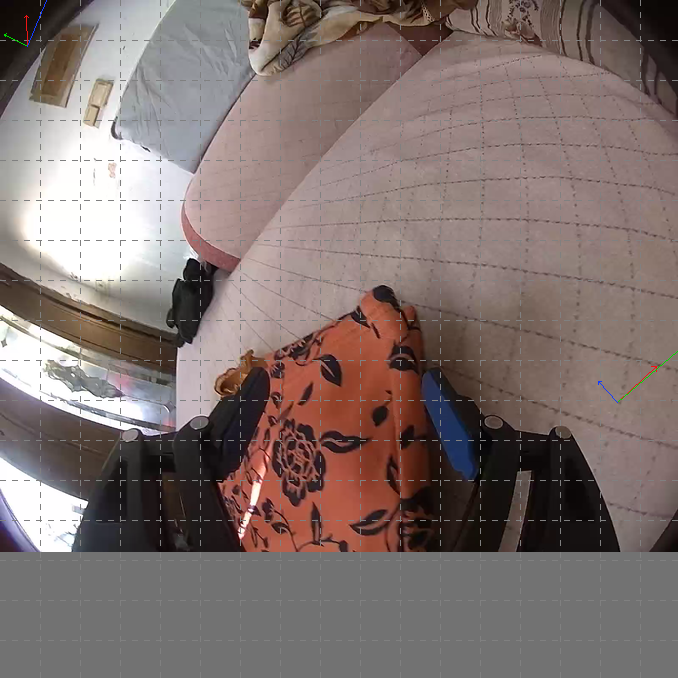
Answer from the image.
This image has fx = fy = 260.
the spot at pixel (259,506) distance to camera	19.0 cm.
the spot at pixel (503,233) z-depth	14.2 cm.
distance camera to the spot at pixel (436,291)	17.0 cm.
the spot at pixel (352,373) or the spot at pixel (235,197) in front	The spot at pixel (352,373).
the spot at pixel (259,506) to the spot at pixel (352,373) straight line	18.2 cm.
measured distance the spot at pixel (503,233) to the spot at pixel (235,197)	51.4 cm.
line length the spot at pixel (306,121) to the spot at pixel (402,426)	46.7 cm.
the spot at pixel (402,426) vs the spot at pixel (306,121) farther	The spot at pixel (306,121).
